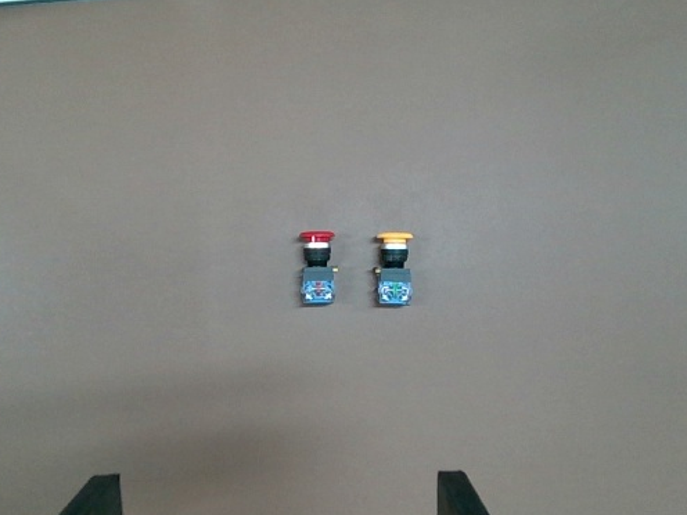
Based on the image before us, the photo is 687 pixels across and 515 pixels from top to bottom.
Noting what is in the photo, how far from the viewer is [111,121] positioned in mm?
593

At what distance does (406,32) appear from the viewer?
2.038ft

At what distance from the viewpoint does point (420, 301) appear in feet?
1.967

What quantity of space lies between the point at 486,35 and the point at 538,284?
287mm

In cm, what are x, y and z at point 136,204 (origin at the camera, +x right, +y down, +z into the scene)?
(-23.1, -5.9, 58.8)

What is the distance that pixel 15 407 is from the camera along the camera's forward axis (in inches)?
22.13

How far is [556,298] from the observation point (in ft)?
1.998

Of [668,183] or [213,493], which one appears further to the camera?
[668,183]

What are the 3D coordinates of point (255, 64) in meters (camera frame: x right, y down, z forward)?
(-0.099, -0.216, 0.608)

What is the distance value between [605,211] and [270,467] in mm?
472

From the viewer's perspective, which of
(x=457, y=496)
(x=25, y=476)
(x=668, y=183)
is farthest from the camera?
(x=668, y=183)

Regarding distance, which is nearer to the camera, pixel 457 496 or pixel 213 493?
pixel 457 496

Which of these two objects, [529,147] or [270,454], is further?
[529,147]

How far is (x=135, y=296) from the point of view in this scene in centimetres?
58.0

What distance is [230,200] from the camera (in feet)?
1.951

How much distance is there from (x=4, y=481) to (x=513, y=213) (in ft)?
2.093

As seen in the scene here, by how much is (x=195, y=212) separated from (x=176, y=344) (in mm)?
147

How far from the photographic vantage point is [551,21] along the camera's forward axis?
24.89 inches

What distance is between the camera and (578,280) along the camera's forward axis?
2.008 feet

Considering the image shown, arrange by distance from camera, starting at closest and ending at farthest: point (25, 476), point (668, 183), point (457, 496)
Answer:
1. point (457, 496)
2. point (25, 476)
3. point (668, 183)

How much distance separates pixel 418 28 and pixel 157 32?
29.5 centimetres

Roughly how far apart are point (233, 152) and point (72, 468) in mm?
393

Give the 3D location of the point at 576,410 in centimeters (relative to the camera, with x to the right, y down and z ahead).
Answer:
(26.0, 17.1, 60.1)
